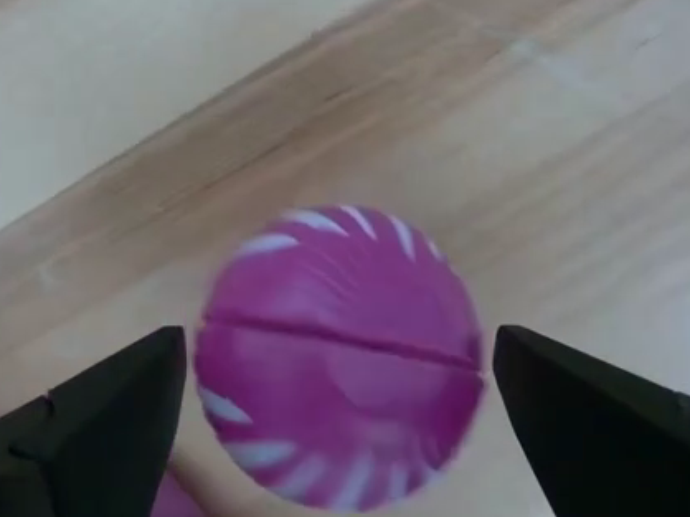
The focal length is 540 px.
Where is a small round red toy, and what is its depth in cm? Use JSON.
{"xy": [337, 364], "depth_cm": 8.5}
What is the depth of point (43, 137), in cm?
11.1
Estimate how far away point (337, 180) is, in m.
0.115
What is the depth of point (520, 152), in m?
0.114
